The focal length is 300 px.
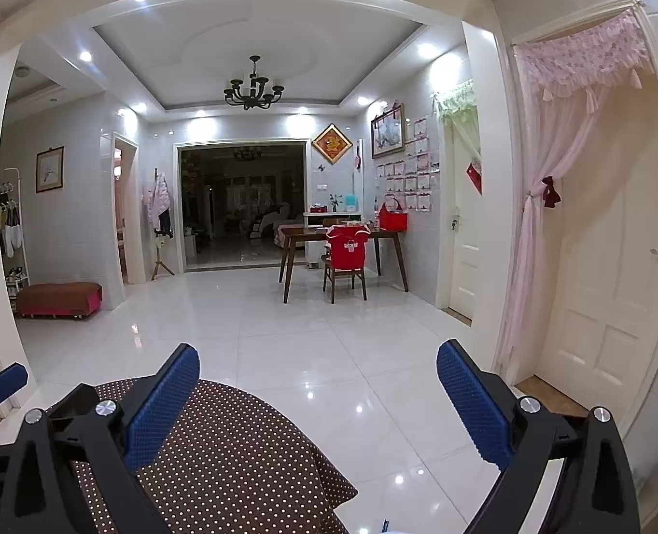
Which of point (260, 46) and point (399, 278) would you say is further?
point (399, 278)

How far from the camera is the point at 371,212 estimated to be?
4.530 metres

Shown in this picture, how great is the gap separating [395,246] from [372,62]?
7.529 ft

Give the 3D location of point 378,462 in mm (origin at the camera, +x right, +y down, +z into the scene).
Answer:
(235, 890, 1135)

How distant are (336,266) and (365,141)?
2433 mm

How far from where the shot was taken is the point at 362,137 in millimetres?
4571

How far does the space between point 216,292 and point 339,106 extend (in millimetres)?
3356

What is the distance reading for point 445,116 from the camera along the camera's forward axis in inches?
99.02

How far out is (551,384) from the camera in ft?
4.894

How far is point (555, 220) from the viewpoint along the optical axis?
1397mm

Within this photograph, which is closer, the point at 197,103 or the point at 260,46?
the point at 260,46

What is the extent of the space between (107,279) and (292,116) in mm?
3817

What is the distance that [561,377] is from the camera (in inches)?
55.64

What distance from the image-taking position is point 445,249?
2.925 meters

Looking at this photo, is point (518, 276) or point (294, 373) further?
point (294, 373)

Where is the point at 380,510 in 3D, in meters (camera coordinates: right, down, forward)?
(0.211, 0.951, 0.865)

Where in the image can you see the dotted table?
[239, 469]

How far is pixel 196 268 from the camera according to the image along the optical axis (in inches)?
185.97
